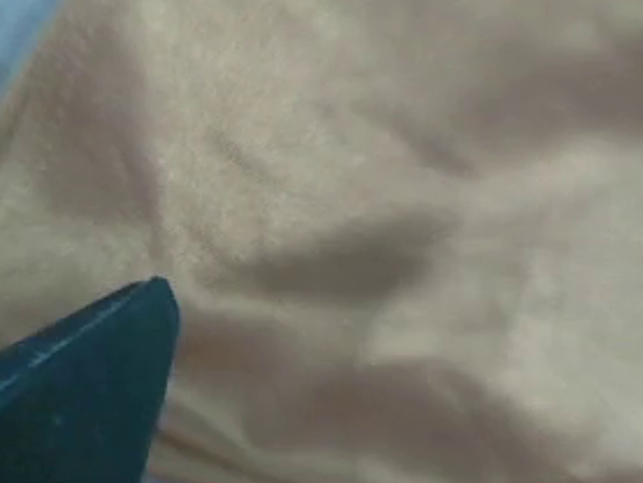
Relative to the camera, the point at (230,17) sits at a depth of 184 mm.
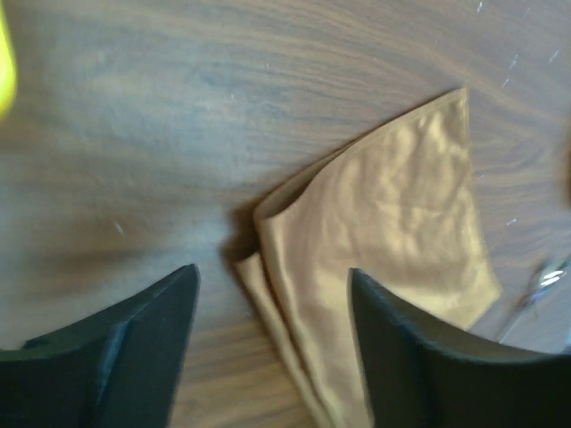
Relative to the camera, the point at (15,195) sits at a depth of 146 mm.
